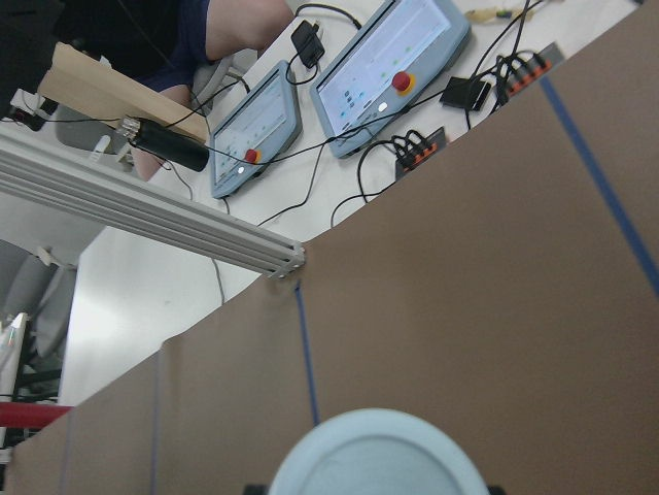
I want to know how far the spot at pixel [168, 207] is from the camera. 54.5 cm.
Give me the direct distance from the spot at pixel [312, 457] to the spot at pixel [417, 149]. 57.7 cm.
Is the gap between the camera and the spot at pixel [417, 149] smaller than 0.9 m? Yes.
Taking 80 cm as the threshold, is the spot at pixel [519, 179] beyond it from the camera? No.
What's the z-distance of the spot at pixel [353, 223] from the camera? 65.0 cm.
